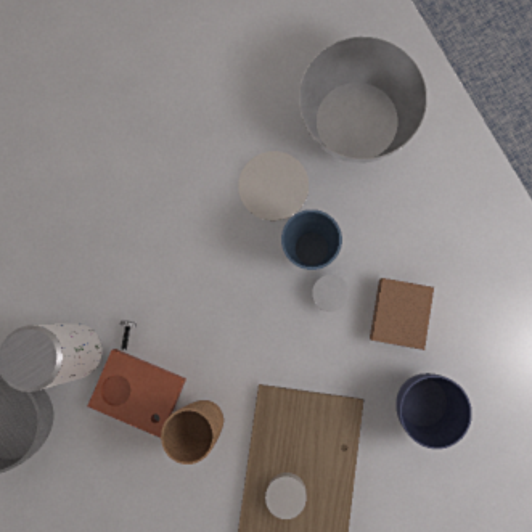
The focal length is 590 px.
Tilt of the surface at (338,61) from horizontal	77 degrees
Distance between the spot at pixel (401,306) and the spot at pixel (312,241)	13.1 cm
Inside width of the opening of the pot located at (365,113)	14.0 cm
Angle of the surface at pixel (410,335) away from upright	90 degrees
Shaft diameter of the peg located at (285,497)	4.5 cm
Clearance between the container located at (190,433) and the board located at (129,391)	1.3 cm
